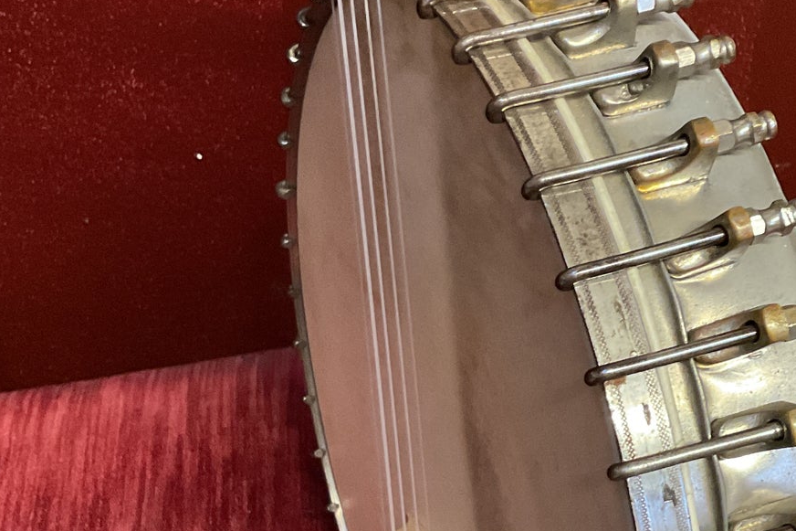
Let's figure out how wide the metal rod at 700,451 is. Best guess: 0.4 cm.
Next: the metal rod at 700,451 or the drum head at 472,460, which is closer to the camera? The metal rod, I think.
